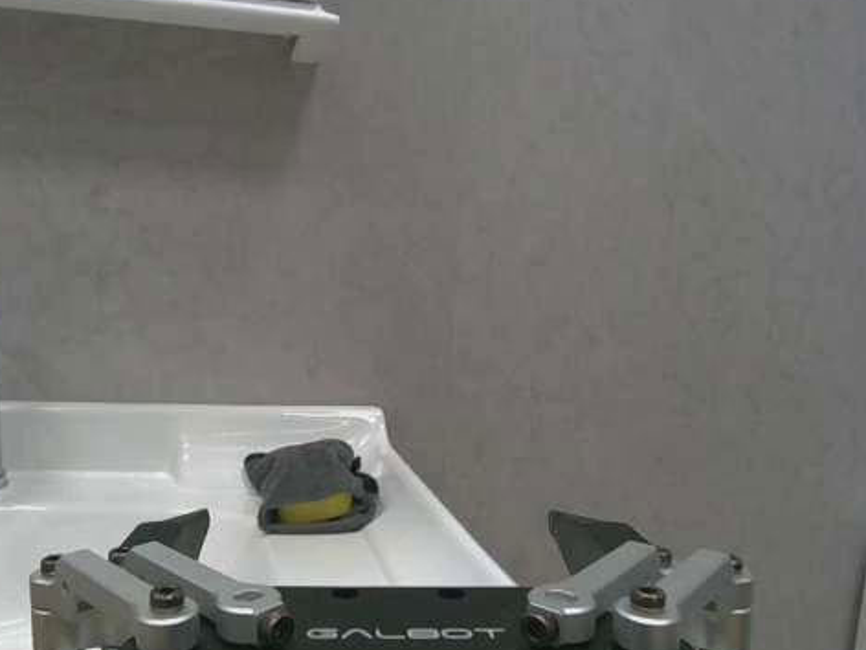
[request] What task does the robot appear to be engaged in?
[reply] Possibly picking up a cloth or cleaning a sink.
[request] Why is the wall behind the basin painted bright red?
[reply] It is not red; the wall is grey.
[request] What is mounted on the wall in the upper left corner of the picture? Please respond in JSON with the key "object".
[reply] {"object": "white shelf"}
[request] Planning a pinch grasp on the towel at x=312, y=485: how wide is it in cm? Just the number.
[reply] 10.5
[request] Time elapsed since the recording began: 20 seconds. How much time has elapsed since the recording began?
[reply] 20 seconds.
